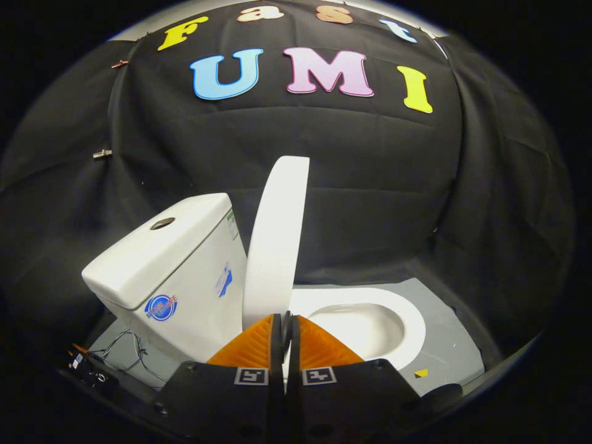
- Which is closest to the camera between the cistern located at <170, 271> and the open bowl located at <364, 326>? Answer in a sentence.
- In this photo, of the cistern located at <170, 271> and the open bowl located at <364, 326>, the one closer to the camera is the cistern.
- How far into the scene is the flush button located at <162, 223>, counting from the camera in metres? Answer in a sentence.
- The flush button located at <162, 223> is at a depth of 0.285 m.
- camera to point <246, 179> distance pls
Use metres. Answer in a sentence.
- From the viewpoint of this photo, point <246, 179> is 0.789 m away.
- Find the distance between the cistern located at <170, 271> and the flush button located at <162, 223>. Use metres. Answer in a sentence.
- The distance of the cistern located at <170, 271> from the flush button located at <162, 223> is about 0.125 m.
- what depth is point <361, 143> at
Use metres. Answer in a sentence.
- The camera's distance to point <361, 143> comes out to 0.719 m.
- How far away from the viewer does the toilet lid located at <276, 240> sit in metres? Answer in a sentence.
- In camera coordinates, the toilet lid located at <276, 240> has a depth of 0.141 m.
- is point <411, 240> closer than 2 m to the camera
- yes
